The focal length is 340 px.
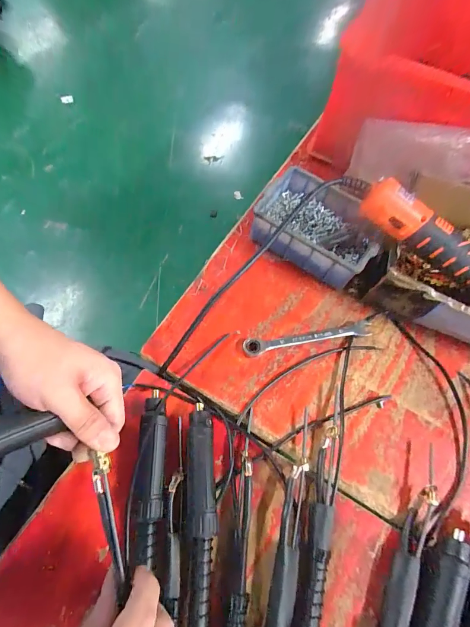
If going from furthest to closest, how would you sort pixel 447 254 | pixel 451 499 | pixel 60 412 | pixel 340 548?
1. pixel 447 254
2. pixel 451 499
3. pixel 340 548
4. pixel 60 412

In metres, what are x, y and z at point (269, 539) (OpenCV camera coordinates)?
(0.031, 0.217, 0.305)

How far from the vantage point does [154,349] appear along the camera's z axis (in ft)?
1.237

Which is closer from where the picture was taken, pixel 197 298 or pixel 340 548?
pixel 340 548

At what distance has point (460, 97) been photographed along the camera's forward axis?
0.424m

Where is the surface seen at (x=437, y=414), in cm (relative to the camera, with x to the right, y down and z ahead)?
(21.8, 11.6, 39.2)

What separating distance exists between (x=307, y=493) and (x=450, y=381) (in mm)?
218

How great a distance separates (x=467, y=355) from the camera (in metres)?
0.431

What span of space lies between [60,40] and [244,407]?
8.023ft

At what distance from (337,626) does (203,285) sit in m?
0.362

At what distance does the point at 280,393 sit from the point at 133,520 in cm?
19.5

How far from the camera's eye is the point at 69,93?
1.769m

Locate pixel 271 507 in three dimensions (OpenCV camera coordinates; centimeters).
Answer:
(3.3, 19.3, 31.9)

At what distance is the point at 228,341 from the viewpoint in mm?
397

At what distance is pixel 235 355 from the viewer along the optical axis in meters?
0.390

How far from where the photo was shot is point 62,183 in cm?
164.9

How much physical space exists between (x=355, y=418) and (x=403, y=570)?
0.140 m

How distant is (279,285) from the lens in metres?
0.442

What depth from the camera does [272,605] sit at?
0.268m

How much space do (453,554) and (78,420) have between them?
33.8 cm

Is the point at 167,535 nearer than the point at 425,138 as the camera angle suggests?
Yes

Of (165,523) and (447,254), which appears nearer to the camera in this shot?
(165,523)

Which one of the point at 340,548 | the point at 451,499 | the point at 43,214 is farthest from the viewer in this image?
the point at 43,214
